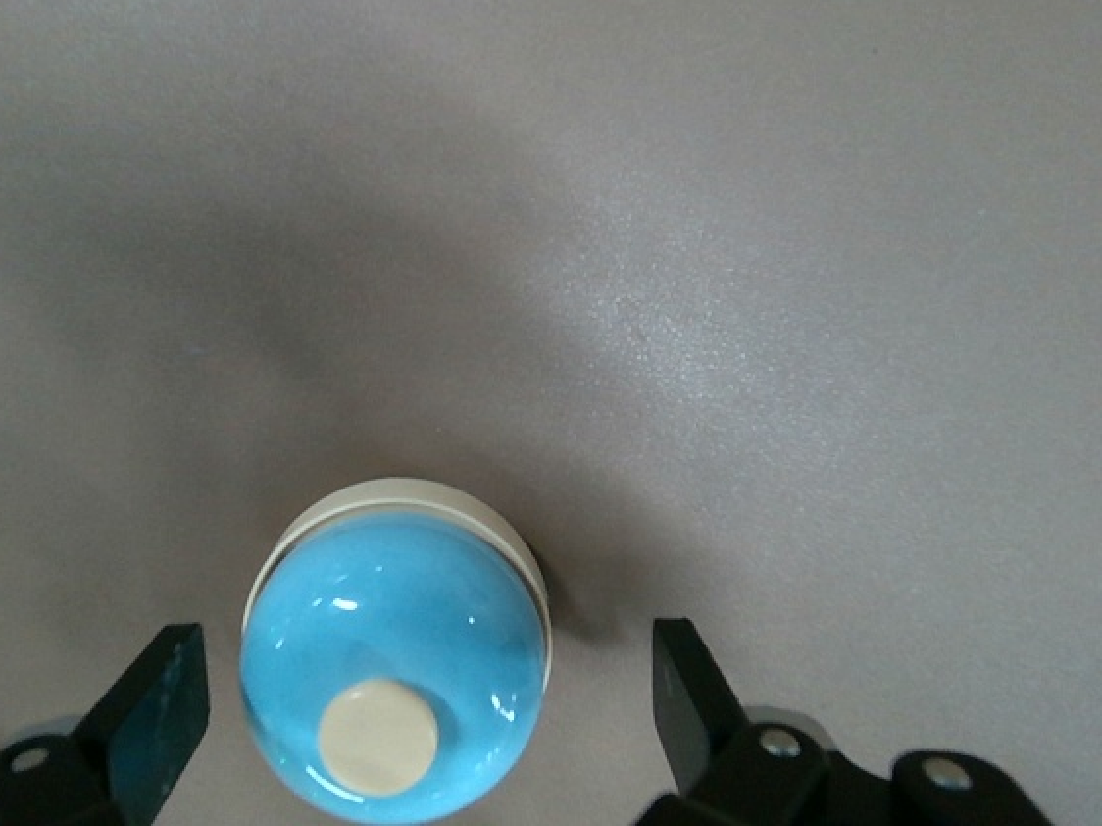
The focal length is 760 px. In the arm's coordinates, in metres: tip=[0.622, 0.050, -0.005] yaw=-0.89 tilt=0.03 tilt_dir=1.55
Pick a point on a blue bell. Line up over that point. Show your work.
Blue bell: at (397, 670)
Going straight down, the gripper lands at: (428, 634)
Gap right in the picture ≈ -0.002 m
Gap up in the picture ≈ 0.010 m (measured in the arm's xy plane; from this camera angle, the point appears below the landing spot)
Picture right, in the arm's axes = (cos(yaw), sin(yaw)) = (cos(-0.89), sin(-0.89)) = (0.629, -0.777)
Picture up, in the arm's axes = (-sin(yaw), cos(yaw)) = (0.777, 0.629)
Move = gap right · picture right + gap up · picture up = -0.002 · (0.629, -0.777) + 0.010 · (0.777, 0.629) = (0.007, 0.008) m
New position = tip + move = (0.622, 0.050) + (0.007, 0.008) = (0.629, 0.058) m
Length of the move = √(0.007² + 0.008²) = 0.011 m
Lined up to begin with (within 0.02 m)? 0.011 < 0.02, so yes
